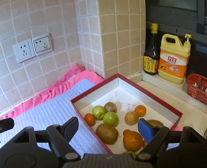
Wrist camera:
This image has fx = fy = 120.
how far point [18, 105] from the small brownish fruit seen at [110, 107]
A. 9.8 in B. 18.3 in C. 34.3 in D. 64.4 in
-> B
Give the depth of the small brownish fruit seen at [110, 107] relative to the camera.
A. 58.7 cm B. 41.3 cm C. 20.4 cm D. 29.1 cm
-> B
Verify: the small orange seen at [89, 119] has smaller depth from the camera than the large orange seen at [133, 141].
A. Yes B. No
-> B
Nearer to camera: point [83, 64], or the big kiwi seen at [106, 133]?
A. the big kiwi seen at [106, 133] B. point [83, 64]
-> A
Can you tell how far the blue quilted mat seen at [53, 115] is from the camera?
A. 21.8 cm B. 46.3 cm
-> B
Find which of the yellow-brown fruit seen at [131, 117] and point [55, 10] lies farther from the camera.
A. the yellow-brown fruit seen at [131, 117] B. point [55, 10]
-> B
